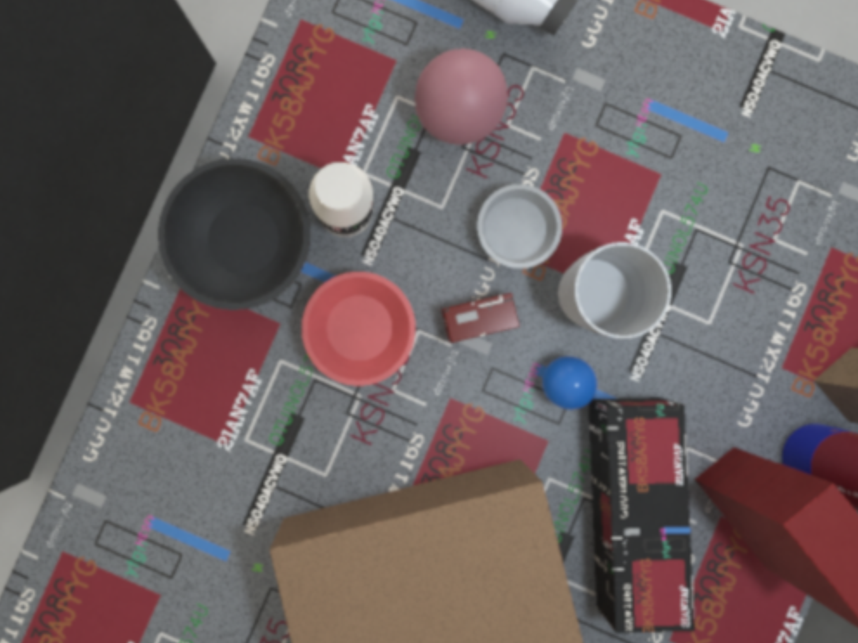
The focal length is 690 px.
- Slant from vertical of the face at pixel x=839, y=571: 90 deg
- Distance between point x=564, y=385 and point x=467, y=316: 8.6 centimetres
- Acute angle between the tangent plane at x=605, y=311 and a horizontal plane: 1 deg
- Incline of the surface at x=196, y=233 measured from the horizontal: 35 deg
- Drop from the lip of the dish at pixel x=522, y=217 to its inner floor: 1.6 centimetres
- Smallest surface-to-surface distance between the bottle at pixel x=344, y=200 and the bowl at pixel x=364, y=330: 3.0 centimetres
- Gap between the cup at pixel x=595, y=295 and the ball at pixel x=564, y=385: 2.2 centimetres
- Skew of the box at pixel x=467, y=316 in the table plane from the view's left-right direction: 13 deg
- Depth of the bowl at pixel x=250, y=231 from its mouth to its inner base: 3.4 centimetres
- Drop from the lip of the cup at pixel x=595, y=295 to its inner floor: 6.2 centimetres
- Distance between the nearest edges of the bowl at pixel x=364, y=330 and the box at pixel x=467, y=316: 2.3 centimetres
